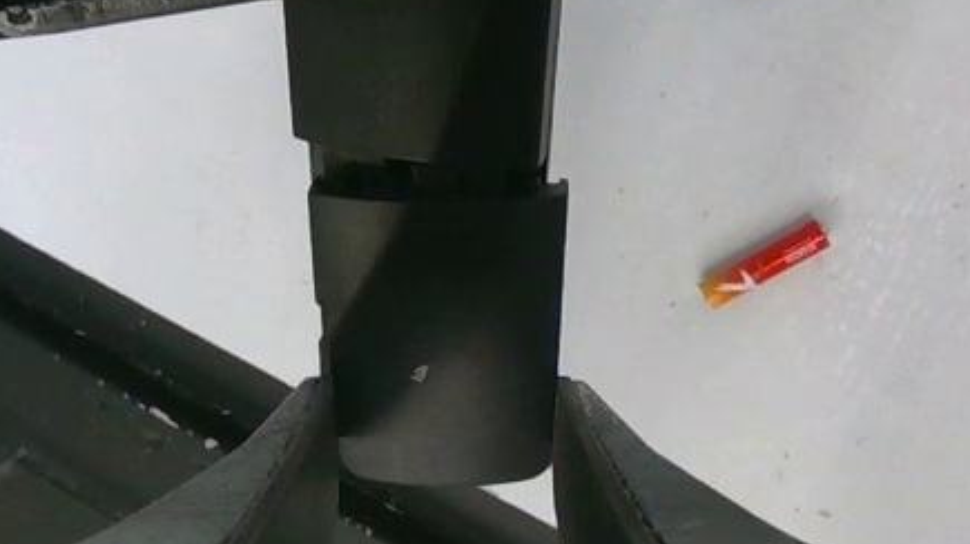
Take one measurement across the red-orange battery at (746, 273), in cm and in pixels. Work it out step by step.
Real size: about 4.3 cm
Opposite edges: (704, 297), (824, 232)
Size in the image = sqrt((824 - 704)^2 + (297 - 232)^2) = 136 px
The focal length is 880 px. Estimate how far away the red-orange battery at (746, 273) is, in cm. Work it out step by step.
Distance = focal length * real size / size in the image = 880 * 4.3 / 136 = 27.8 cm
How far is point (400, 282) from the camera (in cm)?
13.4
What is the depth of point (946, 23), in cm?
26.0
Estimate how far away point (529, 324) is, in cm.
13.7
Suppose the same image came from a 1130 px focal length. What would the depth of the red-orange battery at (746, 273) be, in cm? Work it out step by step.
Distance = focal length * real size / size in the image = 1130 * 4.3 / 136 = 35.7 cm
